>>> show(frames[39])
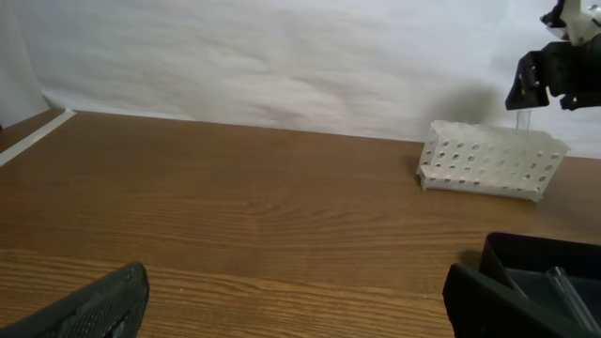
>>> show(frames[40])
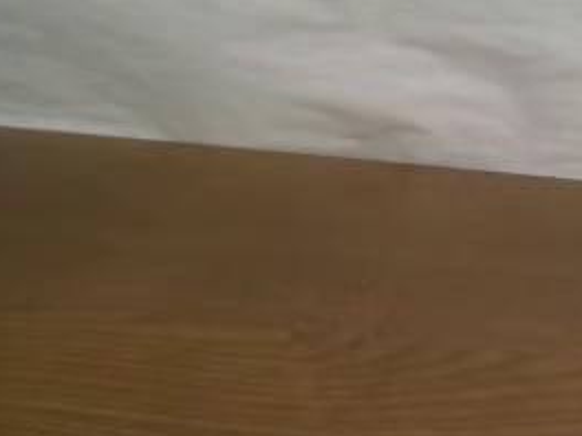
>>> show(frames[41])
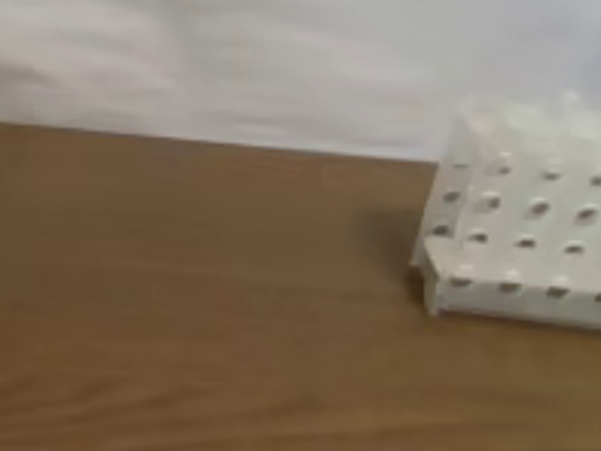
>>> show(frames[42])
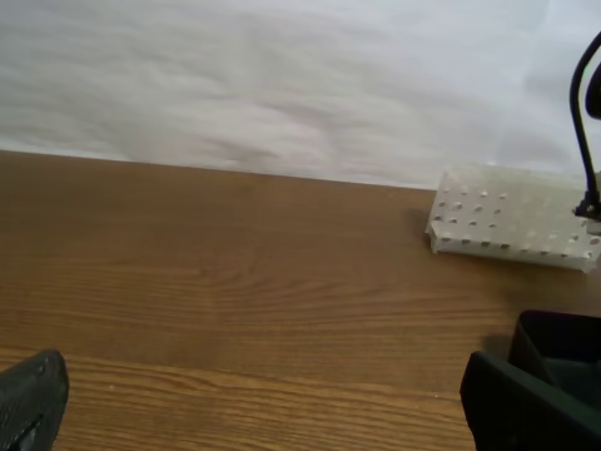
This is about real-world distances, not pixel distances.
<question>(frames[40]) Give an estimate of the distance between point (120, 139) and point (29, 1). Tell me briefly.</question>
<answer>Point (120, 139) and point (29, 1) sit about 12.9 cm from each other.</answer>
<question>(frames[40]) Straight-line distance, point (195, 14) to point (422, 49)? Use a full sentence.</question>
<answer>The vector from point (195, 14) to point (422, 49) has a length of 18.4 cm.</answer>
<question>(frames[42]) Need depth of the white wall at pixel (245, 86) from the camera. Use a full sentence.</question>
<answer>Measured from the camera, the white wall at pixel (245, 86) is 55.9 cm away.</answer>
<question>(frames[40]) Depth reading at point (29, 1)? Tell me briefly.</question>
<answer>The range from the camera to point (29, 1) is 62.3 cm.</answer>
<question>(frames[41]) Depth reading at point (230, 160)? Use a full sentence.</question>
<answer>Seen from the camera, point (230, 160) lies at a depth of 62.5 cm.</answer>
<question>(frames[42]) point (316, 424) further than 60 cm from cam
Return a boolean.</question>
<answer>false</answer>
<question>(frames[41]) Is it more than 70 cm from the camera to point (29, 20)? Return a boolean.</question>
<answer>false</answer>
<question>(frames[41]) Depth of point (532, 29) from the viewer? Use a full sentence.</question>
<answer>Seen from the camera, point (532, 29) lies at a depth of 64.4 cm.</answer>
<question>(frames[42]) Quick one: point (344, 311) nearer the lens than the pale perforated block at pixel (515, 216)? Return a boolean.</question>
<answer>true</answer>
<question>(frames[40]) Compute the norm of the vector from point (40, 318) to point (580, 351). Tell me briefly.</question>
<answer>As the crow flies, point (40, 318) to point (580, 351) is 31.2 cm.</answer>
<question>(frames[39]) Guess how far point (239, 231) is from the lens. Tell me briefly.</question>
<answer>From the lens, point (239, 231) is about 36.4 cm away.</answer>
